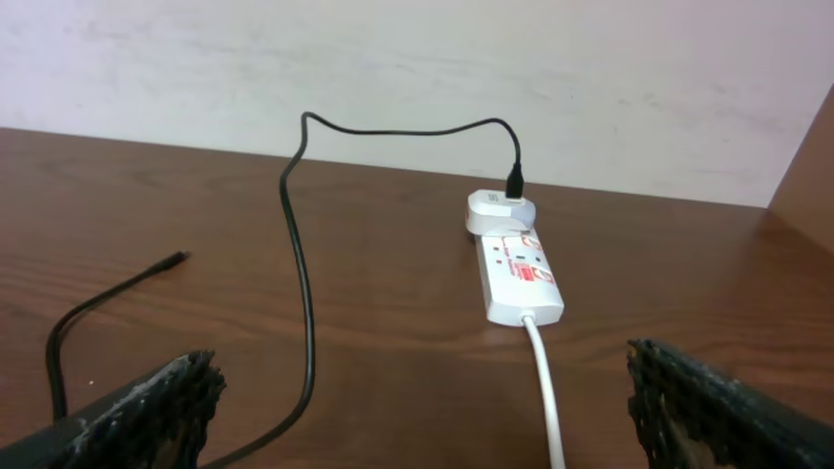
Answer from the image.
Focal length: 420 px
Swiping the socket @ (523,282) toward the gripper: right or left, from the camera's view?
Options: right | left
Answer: left
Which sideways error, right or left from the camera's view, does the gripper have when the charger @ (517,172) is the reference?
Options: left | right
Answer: left
